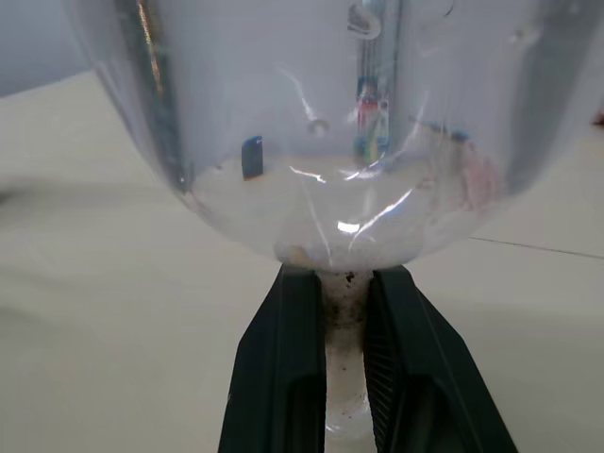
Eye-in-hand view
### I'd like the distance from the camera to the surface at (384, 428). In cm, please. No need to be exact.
roughly 7 centimeters

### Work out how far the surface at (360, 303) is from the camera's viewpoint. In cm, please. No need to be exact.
roughly 8 centimeters

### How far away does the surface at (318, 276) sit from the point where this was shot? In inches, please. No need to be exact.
roughly 3 inches

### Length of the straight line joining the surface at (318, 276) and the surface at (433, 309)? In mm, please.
roughly 23 millimeters

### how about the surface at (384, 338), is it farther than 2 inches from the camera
yes

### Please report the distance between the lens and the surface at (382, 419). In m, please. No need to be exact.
roughly 0.07 meters

